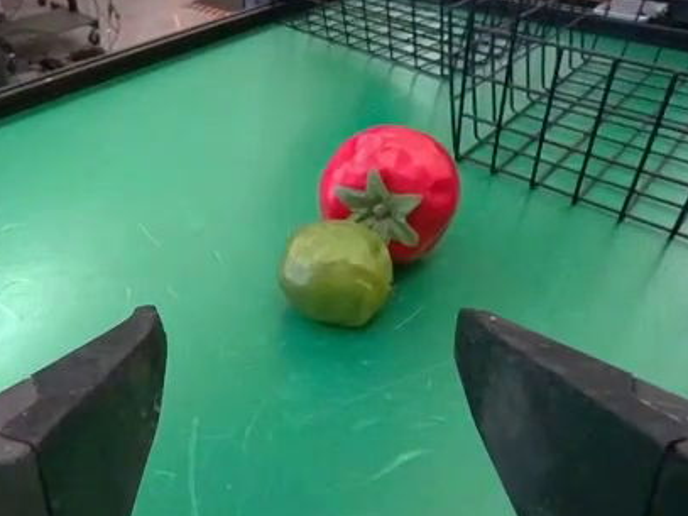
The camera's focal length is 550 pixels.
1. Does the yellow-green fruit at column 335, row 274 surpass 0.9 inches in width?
Yes
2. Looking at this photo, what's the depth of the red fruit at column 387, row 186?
9.8 inches
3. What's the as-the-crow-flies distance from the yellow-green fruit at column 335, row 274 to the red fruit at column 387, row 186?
1.9 inches
